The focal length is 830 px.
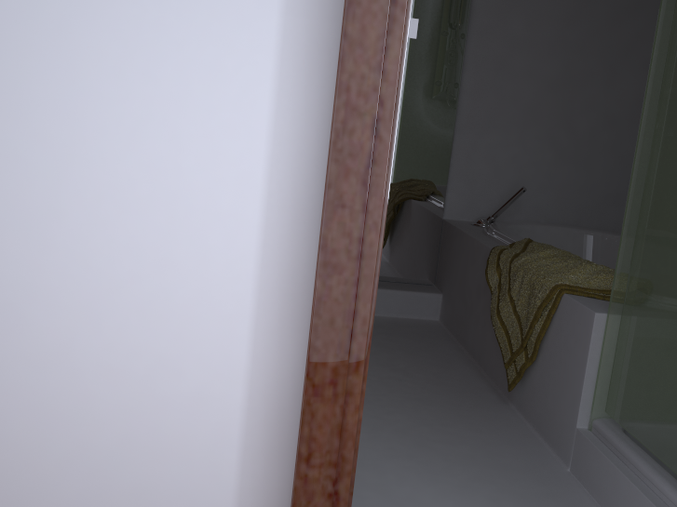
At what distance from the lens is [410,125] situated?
3.78 m

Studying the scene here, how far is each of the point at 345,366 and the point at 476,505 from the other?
101 cm

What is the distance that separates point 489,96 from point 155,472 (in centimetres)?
298

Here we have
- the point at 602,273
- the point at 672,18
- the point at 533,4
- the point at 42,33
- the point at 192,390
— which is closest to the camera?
the point at 42,33

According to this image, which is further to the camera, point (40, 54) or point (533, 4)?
point (533, 4)

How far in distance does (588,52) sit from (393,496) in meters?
2.61

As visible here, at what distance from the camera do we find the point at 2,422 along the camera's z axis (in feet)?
3.82

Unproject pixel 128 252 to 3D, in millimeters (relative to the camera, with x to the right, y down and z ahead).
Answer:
(-286, -1, 1140)

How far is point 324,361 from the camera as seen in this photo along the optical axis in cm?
114

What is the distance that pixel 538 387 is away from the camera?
8.27 feet

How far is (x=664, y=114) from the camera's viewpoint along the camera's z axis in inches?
79.5

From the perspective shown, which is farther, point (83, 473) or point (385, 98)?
point (83, 473)

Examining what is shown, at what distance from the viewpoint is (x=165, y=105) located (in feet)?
3.64

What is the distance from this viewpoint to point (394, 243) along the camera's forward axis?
3.88 metres

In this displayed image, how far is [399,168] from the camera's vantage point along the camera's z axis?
382 cm

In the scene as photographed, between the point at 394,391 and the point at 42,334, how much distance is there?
175cm

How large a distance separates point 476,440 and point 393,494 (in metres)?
0.48

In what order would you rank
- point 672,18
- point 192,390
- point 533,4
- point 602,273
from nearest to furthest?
1. point 192,390
2. point 672,18
3. point 602,273
4. point 533,4

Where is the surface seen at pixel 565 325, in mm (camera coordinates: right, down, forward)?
(656, 207, 2359)

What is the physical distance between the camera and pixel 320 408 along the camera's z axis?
3.79ft

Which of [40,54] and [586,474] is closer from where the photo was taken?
[40,54]

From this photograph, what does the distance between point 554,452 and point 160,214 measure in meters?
1.62

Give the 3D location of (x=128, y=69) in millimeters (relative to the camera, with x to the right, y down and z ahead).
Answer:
(-276, -242, 1095)
